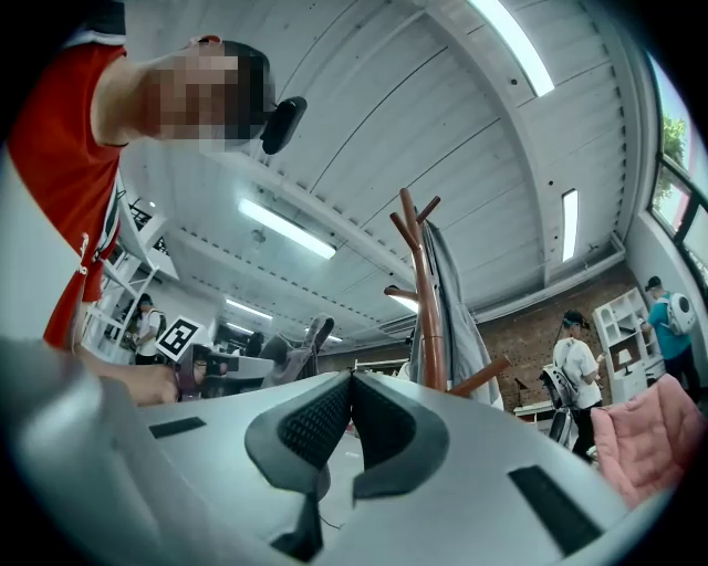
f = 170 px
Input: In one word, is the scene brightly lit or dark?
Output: Bright
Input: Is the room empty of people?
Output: No, several people are in the room.
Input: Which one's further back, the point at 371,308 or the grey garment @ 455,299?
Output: the point at 371,308
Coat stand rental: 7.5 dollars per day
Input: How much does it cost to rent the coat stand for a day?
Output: Renting the coat stand costs 7.5 dollars per day.
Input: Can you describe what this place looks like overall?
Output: It is a large indoor room with a pale panelled ceiling and long strip lights, seen through a very wide, curved lens. A wooden coat stand with clothing on it stands near the middle, with a pink cushioned seat to the right. A person in a red top leans in on the left, and others wearing backpacks stand further back.
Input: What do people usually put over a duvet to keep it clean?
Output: A duvet cover
